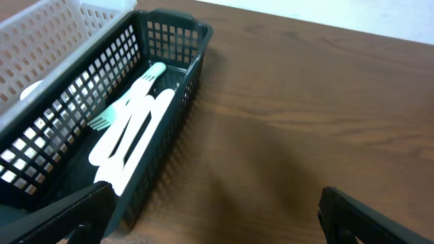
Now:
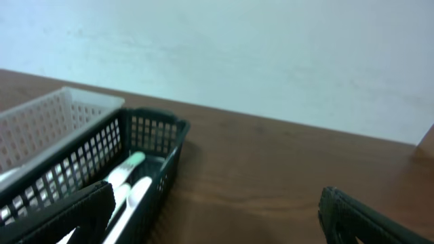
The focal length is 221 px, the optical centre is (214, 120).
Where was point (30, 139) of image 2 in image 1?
[47, 49]
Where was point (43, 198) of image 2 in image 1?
[71, 110]
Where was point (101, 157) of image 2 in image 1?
[120, 68]
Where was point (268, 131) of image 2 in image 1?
[302, 38]
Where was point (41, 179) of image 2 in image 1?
[64, 92]
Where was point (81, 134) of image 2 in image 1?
[94, 43]
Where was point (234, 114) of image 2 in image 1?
[263, 16]
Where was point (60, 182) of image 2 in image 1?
[85, 94]
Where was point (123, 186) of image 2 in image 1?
[147, 97]
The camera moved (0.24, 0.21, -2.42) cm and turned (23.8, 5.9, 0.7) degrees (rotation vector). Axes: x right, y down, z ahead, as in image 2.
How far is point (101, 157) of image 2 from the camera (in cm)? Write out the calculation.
In image 1: (120, 68)
Lens distortion: small
Corrected for the turn = (120, 68) rotated by (-23.8, -5.9, -0.7) degrees = (93, 162)
Disparity in x = 93 - 101 = -8 px, too small to triangulate
Depth: about 32.8 cm
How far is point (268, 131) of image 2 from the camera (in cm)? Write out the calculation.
In image 1: (302, 38)
Lens distortion: small
Corrected for the turn = (302, 38) rotated by (-23.8, -5.9, -0.7) degrees = (272, 134)
Disparity in x = 272 - 268 = 4 px, too small to triangulate
Depth: about 55.5 cm
